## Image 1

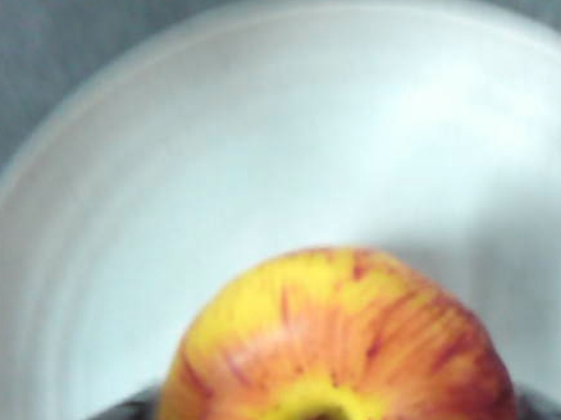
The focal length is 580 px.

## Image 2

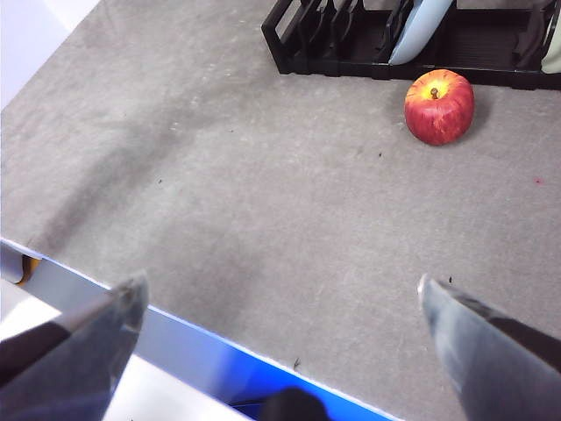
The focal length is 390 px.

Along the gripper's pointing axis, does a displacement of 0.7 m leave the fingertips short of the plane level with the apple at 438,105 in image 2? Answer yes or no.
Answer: No
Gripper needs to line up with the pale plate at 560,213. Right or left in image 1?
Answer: Right
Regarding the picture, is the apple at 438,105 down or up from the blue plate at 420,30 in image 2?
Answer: Down
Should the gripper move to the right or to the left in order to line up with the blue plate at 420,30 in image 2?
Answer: Right
